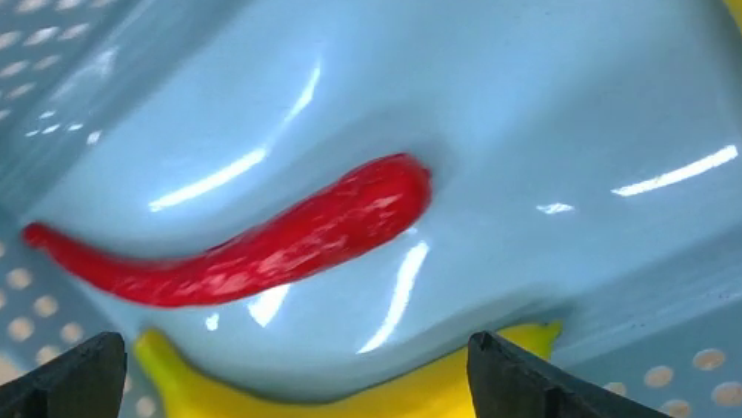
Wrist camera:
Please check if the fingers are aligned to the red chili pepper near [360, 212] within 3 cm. yep
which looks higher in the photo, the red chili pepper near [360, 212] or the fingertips the red chili pepper near [360, 212]
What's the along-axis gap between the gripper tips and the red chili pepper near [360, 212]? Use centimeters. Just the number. 4.9
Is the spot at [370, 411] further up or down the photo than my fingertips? down
